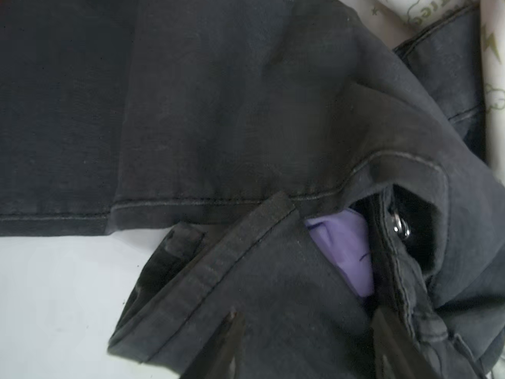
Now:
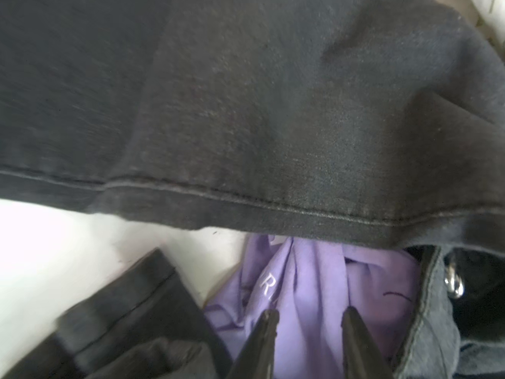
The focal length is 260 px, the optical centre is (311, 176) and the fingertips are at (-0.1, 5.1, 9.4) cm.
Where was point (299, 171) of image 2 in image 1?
[251, 171]
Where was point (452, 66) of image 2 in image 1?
[355, 58]
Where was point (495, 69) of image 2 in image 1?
[382, 53]
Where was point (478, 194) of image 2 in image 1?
[371, 145]
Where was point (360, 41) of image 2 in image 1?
[284, 56]
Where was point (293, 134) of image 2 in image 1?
[243, 144]
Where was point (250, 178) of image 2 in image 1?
[206, 185]
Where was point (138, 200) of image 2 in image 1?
[125, 216]
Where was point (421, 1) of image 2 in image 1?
[325, 9]
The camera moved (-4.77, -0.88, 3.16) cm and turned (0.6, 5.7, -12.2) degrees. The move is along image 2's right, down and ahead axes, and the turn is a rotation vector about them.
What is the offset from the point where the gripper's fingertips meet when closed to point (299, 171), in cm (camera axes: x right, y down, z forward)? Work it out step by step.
Same point in image 1: (251, 171)
Lens distortion: small
With the camera's turn undone = (251, 171) rotated by (-0.6, -5.7, 12.2) degrees = (225, 158)
Parallax in x = 225 − 299 = -74 px
Pixels from centre = 225 − 311 = -86 px
Depth = (focal length × move right − pixels from centre × move ahead) / parallax = (260 × (-4.77) − (-86) × 3.16) / (-74) = (-1240.2 − (-271.76)) / (-74) = -968.44 / (-74) = 13.1 cm
Right of the camera = (x − centre x) × depth / focal length = (299 − 311) × 13.1 / 260 = -0.6 cm
Down from the camera = (y − centre y) × depth / focal length = (171 − 176) × 13.1 / 260 = -0.3 cm
Offset = (right, down, depth) − fingertips = (-0.6, -0.3, 13.1) − (-0.1, 5.1, 9.4) = (-0.5, -5.4, 3.7) cm
Is that point where the fingertips would close? no
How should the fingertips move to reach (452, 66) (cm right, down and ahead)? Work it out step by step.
Same point in image 1: (355, 58)
Lens distortion: small
With the camera's turn undone = (355, 58) rotated by (-0.6, -5.7, 12.2) degrees = (352, 72)
Parallax in x = 352 − 452 = -100 px
Pixels from centre = 352 − 311 = 41 px
Depth = (focal length × move right − pixels from centre × move ahead) / parallax = (260 × (-4.77) − 41 × 3.16) / (-100) = (-1240.2 − 129.56) / (-100) = -1369.76 / (-100) = 13.7 cm
Right of the camera ≈ 7.5 cm
Down from the camera ≈ -5.4 cm
Offset = (right, down, depth) − fingertips = (7.5, -5.4, 13.7) − (-0.1, 5.1, 9.4) = (7.6, -10.5, 4.3) cm
Is that point where the fingertips would close? no
